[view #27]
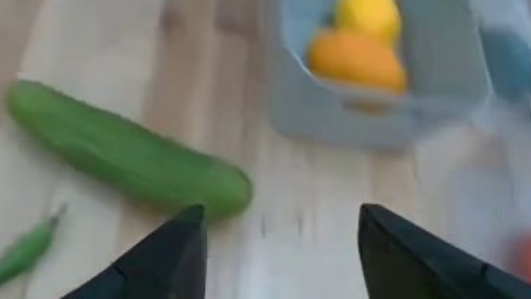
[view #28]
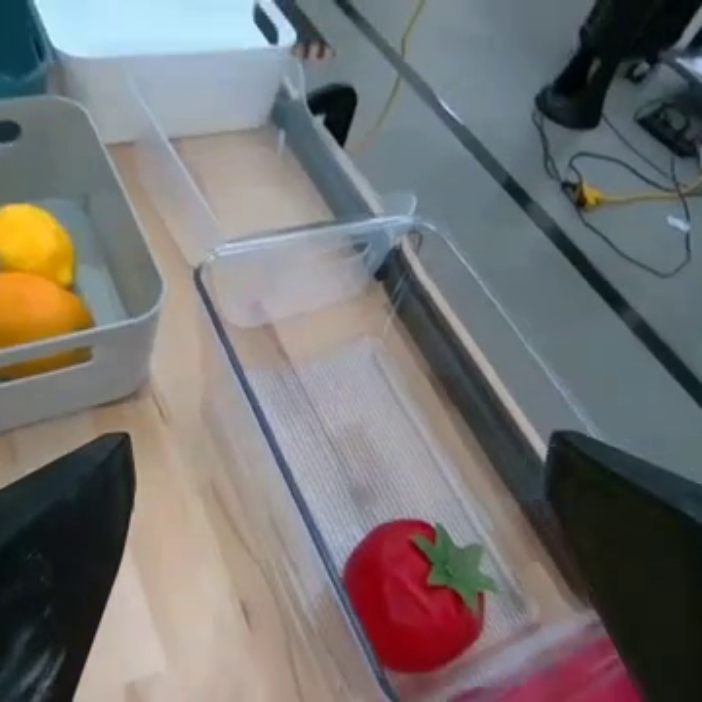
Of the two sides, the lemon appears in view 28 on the left.
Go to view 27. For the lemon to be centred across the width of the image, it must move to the left.
